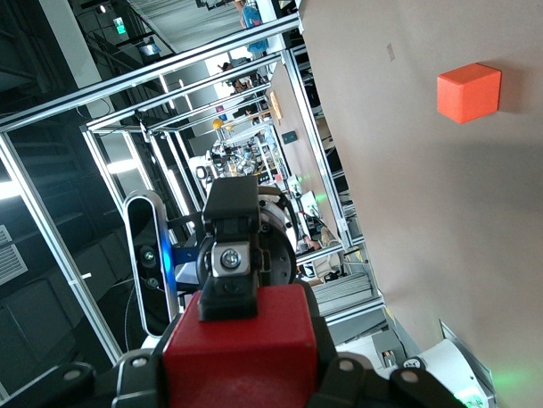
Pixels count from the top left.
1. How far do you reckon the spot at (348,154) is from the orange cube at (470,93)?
81cm
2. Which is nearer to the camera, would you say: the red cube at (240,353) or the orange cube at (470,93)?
the red cube
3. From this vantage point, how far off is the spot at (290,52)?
184cm
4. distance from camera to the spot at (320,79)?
122cm
